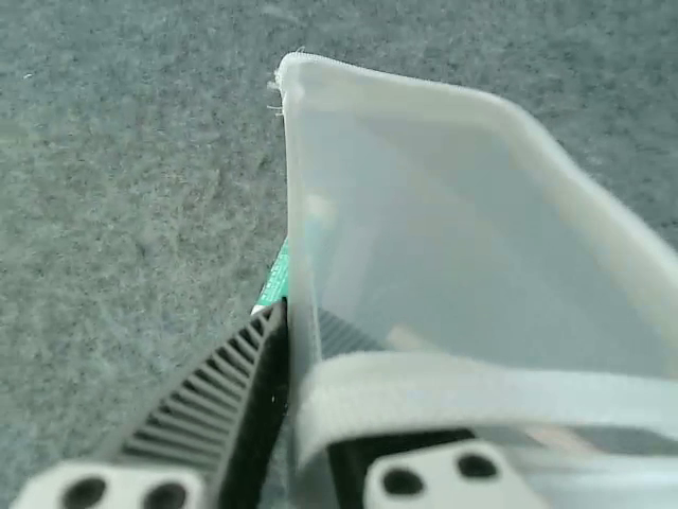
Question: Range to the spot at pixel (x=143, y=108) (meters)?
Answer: 0.267 m

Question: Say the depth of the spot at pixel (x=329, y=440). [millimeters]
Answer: 67 mm

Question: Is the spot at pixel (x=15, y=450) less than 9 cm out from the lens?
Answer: no

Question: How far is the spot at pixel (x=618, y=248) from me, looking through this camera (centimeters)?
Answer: 18.6 cm

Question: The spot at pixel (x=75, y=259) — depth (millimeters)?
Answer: 241 mm

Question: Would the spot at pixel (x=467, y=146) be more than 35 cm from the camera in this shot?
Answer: no

